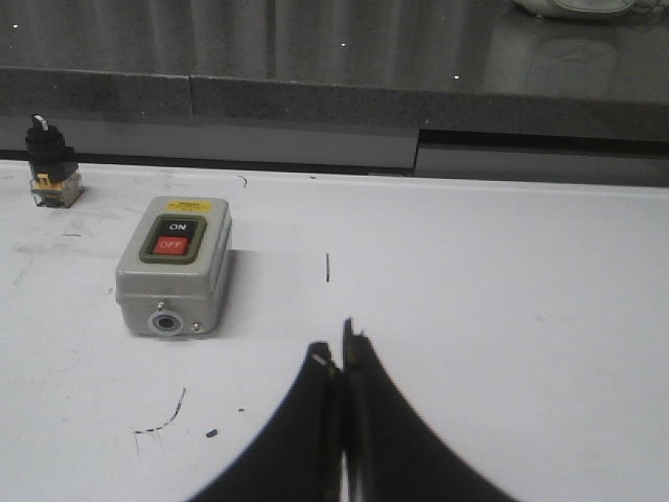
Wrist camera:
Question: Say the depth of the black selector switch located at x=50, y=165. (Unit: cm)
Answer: 43 cm

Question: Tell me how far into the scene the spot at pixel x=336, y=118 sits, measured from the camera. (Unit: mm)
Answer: 497 mm

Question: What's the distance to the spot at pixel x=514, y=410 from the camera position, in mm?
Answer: 295 mm

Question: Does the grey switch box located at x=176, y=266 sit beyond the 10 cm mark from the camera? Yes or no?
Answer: yes

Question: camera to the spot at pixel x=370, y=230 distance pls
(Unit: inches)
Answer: 18 in

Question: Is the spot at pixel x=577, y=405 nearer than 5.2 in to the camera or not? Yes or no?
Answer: no

